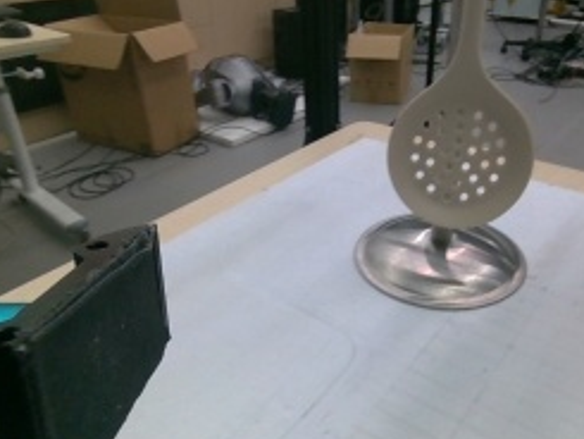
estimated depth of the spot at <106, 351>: 0.07m.
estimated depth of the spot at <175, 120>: 2.35m.
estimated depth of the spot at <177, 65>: 2.28m.
